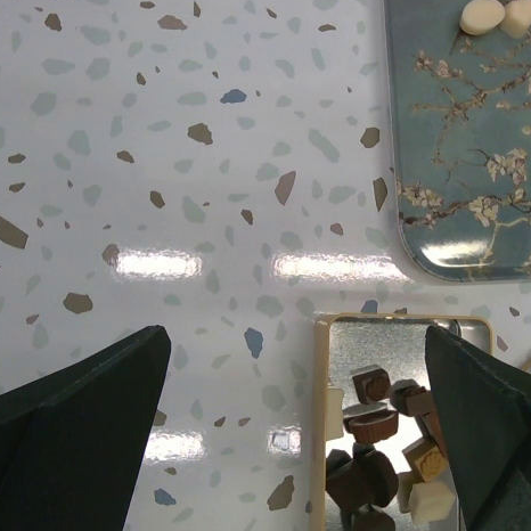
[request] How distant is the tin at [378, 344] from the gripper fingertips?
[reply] About 0.194 metres straight-line.
